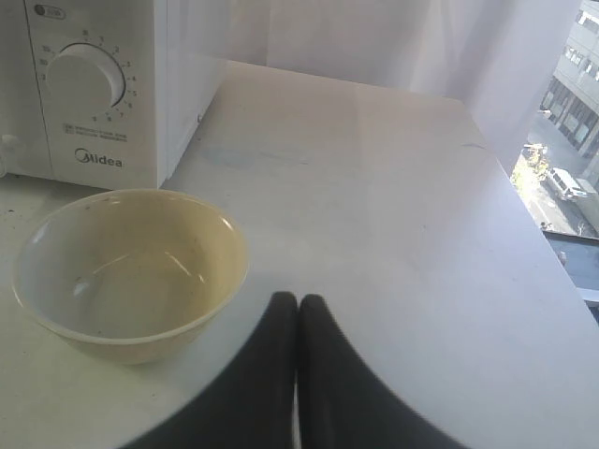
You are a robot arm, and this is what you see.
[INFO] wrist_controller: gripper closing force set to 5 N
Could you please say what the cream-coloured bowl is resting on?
The cream-coloured bowl is on the white table.
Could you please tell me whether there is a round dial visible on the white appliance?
Yes, there is a round dial on the front of the white appliance.
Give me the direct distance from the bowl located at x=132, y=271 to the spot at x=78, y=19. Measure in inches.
6.7 in.
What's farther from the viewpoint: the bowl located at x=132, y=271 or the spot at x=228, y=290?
The bowl located at x=132, y=271.
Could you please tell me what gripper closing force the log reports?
The log reports a gripper closing force of 5 N.
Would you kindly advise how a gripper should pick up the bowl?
Pinch the rim gently from above.
